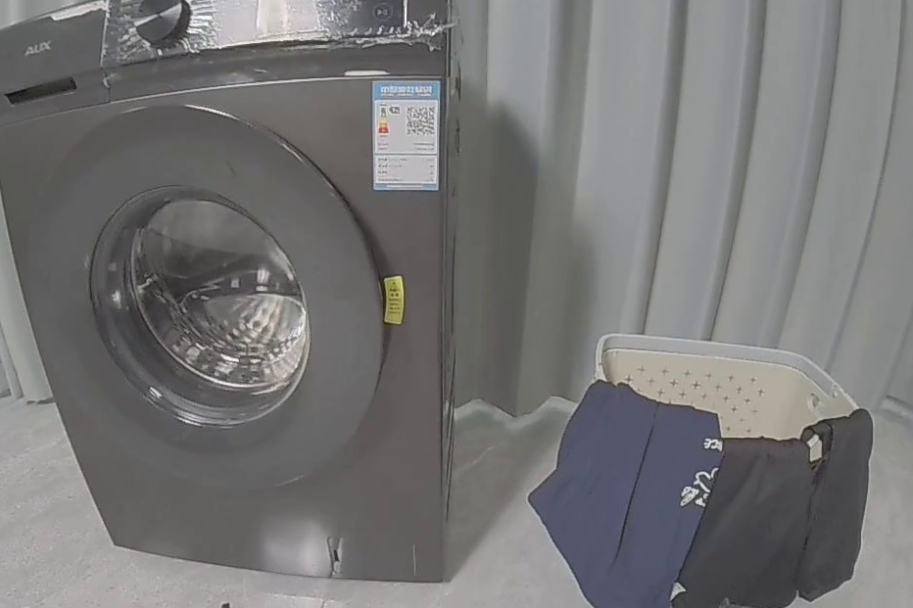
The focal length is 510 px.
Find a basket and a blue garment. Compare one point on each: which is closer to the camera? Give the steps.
Basket: at (765, 392), depth ≈ 81.4 cm
Blue garment: at (621, 501), depth ≈ 60.9 cm
Depths: 60.9 < 81.4
Closer to the camera: blue garment
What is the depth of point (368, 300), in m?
0.511
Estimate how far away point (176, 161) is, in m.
0.468
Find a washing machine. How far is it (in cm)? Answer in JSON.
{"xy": [223, 152], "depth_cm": 45.5}
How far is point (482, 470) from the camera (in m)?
1.058
